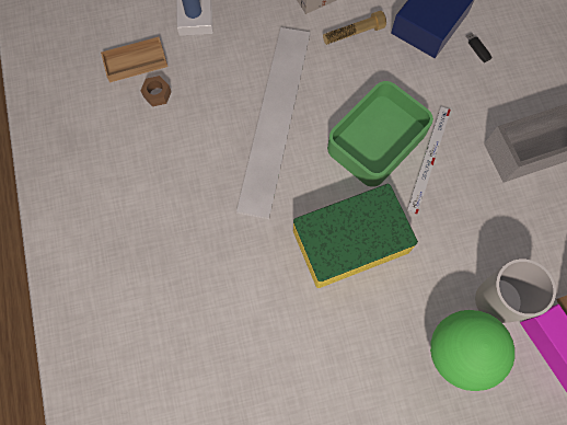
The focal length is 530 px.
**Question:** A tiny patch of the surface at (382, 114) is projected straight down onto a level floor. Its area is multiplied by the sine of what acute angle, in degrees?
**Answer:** 90°

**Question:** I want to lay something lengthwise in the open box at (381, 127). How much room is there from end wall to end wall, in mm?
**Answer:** 85 mm

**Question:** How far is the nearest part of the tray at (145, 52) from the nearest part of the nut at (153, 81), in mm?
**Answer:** 17 mm

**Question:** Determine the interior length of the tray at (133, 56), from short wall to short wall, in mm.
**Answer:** 60 mm

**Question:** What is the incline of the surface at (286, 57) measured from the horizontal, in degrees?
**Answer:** 0°

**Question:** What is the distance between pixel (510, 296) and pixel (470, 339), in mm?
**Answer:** 98 mm

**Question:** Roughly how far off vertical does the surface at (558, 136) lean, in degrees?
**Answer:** 90°

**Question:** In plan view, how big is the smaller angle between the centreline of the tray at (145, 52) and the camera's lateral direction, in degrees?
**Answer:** 17°

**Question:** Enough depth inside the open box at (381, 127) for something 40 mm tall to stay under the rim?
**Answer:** No

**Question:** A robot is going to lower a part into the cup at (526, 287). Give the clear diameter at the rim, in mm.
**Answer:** 43 mm

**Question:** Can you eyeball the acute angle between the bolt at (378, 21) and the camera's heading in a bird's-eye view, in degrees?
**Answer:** 69°

